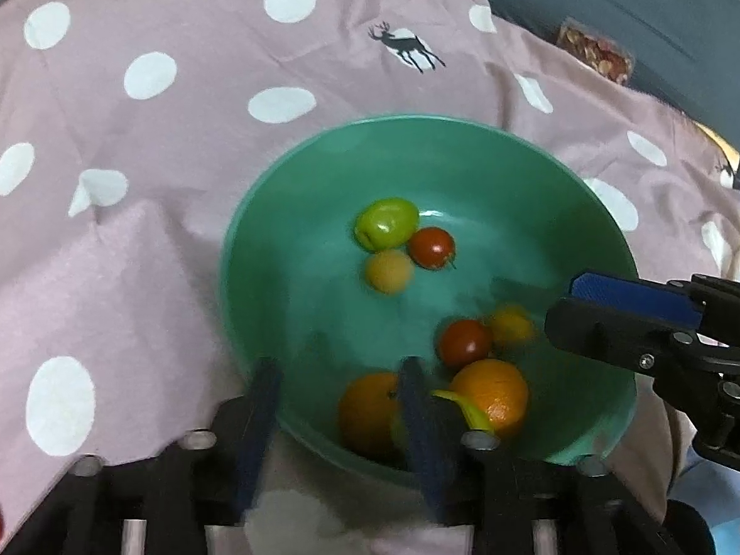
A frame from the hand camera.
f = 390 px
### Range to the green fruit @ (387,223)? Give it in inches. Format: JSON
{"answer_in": 9.6}

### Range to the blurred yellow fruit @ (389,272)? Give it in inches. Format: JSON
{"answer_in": 9.2}

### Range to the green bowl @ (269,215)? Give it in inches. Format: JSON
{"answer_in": 8.0}

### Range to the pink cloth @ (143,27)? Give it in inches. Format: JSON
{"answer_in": 14.8}

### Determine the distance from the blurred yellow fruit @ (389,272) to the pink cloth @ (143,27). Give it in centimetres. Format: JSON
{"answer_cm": 44.1}

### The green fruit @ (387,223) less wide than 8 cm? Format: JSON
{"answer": true}

